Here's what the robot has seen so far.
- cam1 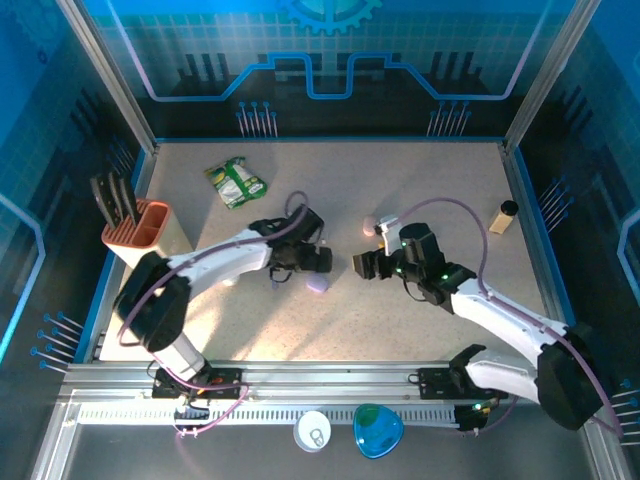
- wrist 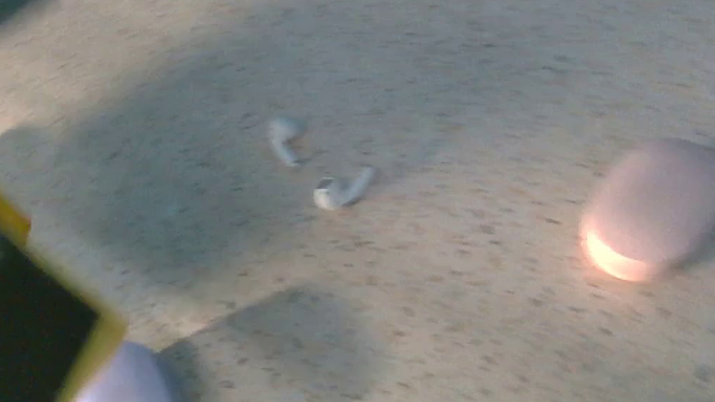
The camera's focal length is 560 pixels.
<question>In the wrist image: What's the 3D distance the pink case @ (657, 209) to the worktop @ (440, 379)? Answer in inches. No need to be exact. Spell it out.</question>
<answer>Four inches</answer>
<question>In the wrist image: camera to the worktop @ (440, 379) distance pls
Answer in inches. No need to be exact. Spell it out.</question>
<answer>Nine inches</answer>
